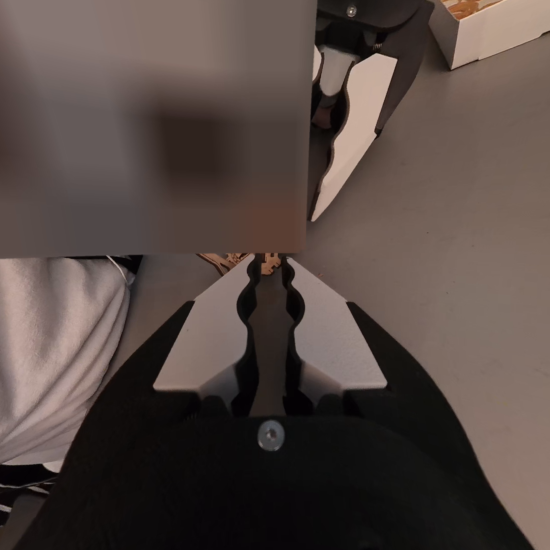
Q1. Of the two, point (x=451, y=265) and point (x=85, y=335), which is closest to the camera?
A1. Point (x=451, y=265)

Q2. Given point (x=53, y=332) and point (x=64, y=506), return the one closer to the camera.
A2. Point (x=64, y=506)

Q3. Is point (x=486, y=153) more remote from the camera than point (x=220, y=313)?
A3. Yes

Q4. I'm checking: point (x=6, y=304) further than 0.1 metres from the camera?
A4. Yes

